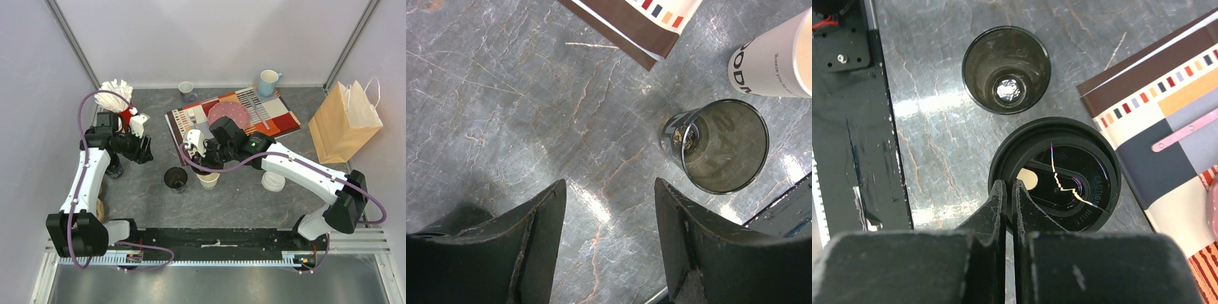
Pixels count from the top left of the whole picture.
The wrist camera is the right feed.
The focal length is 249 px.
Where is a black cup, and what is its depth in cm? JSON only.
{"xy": [1007, 70], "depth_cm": 33.4}
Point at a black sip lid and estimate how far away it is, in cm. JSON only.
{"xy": [1065, 177], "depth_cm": 16.4}
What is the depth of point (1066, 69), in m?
0.338
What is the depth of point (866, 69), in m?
0.338
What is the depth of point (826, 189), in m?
0.341
